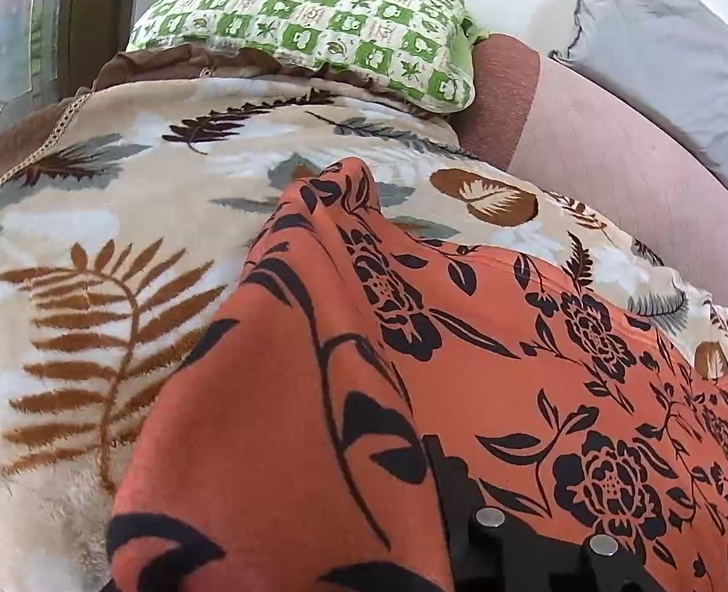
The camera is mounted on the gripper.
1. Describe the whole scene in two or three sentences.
A piece of orange cloth printed with black flowers and leaves lies over a bed, with part of it raised toward the camera. Beneath it is a cream blanket decorated with brown, grey and dark leaves. A green and white checked pillow sits at the far side, with pinkish and grey fabric to the right and parts of a black gripper at the bottom edge.
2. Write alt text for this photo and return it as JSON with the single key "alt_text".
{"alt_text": "Orange fabric with black flowers held up above a bed covered by a cream blanket with a leaf pattern, with a green and white pillow behind."}
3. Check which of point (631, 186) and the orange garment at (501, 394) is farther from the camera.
point (631, 186)
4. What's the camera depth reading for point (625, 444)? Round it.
15 centimetres
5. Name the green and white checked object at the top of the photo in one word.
Pillow
